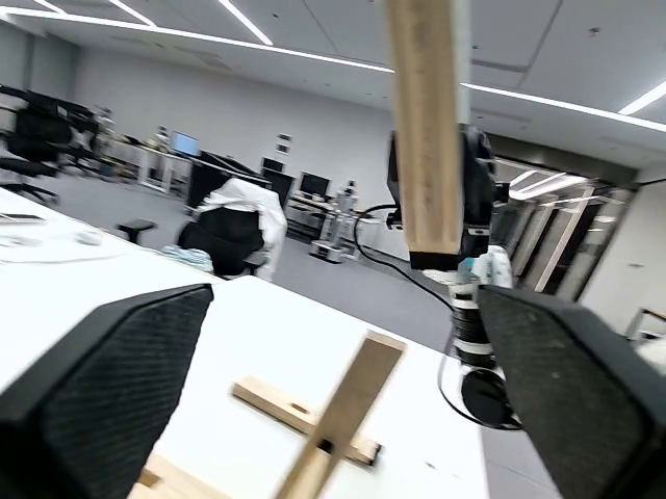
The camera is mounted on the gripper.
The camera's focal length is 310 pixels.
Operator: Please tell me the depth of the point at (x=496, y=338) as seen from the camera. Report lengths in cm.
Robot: about 8.0cm
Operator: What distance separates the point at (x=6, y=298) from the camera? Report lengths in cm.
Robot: about 54.0cm
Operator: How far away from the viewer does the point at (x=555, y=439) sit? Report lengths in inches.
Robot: about 2.5in
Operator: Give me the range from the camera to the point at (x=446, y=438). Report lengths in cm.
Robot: about 52.0cm
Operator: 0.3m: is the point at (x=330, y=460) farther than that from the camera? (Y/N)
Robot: N
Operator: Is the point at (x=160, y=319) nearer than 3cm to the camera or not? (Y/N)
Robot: N
